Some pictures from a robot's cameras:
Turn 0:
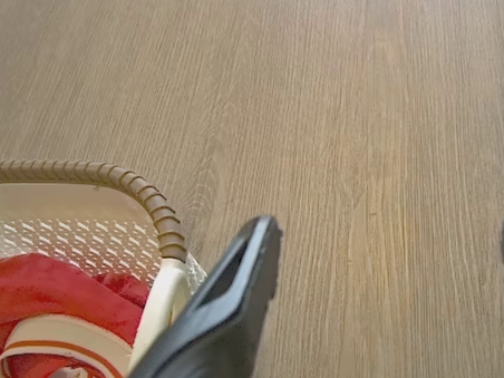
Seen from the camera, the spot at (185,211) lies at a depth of 18.5 inches.
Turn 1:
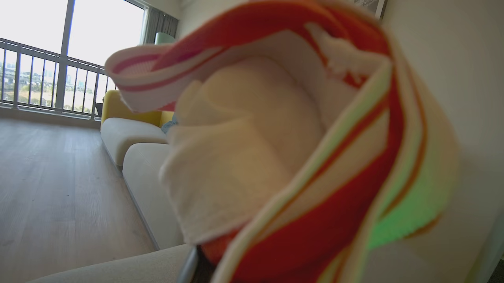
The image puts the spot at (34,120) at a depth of 90.0 inches.
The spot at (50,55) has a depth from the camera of 90.9 inches.
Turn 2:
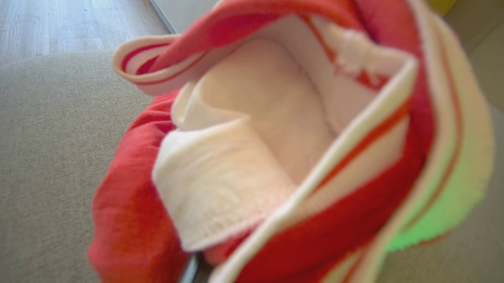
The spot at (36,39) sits 27.7 inches from the camera.
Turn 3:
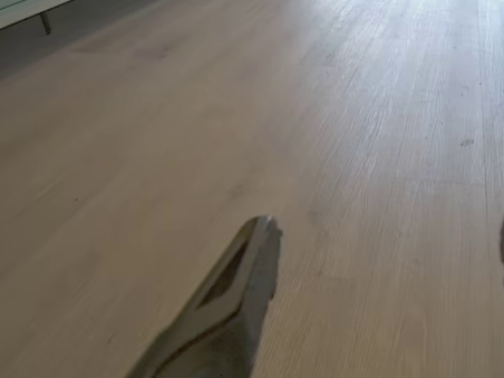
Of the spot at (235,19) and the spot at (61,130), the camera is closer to the spot at (61,130).
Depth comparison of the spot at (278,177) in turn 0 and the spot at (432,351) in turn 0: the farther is the spot at (278,177) in turn 0.
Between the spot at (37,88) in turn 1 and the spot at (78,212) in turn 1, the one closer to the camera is the spot at (78,212) in turn 1.
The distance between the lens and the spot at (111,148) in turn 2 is 20.5 inches.
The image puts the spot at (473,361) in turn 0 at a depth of 13.2 inches.
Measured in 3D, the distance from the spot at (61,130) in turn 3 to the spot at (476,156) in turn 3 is 36.4 inches.
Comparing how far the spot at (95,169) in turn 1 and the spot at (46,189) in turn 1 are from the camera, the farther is the spot at (95,169) in turn 1.
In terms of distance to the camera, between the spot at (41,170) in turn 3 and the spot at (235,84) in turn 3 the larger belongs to the spot at (235,84) in turn 3.
